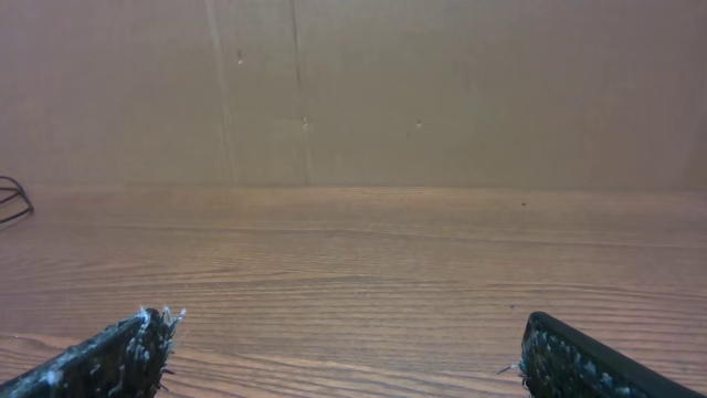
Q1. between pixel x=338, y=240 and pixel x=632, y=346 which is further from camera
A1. Pixel x=338, y=240.

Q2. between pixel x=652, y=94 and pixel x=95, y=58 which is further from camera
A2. Pixel x=95, y=58.

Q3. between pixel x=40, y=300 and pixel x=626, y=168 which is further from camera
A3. Pixel x=626, y=168.

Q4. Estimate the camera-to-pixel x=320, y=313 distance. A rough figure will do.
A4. 36 centimetres.

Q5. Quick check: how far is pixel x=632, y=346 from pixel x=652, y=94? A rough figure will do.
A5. 41 centimetres.

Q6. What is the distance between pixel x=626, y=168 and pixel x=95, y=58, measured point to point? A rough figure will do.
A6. 92 centimetres.

